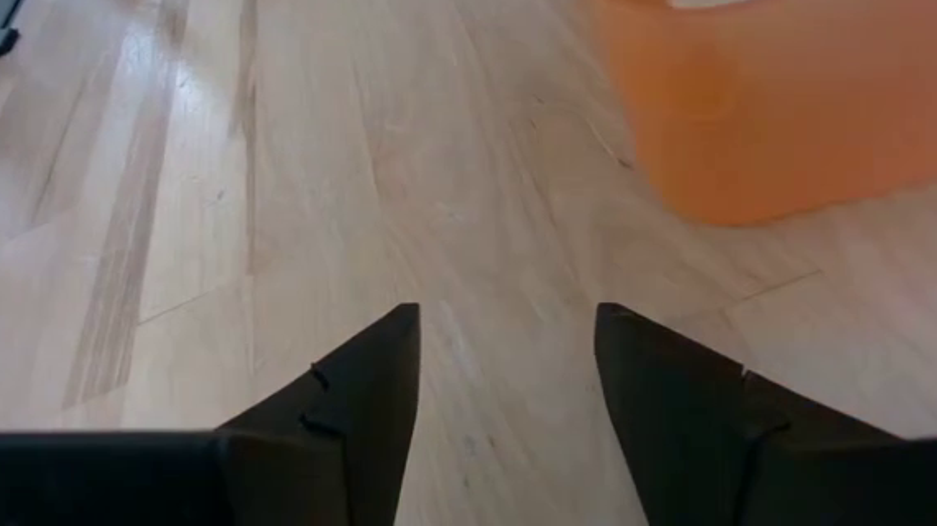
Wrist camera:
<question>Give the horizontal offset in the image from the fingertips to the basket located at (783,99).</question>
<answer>4.5 cm right</answer>
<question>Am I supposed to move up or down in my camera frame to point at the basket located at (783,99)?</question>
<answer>up</answer>
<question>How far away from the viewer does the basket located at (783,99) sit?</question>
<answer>8.9 cm</answer>
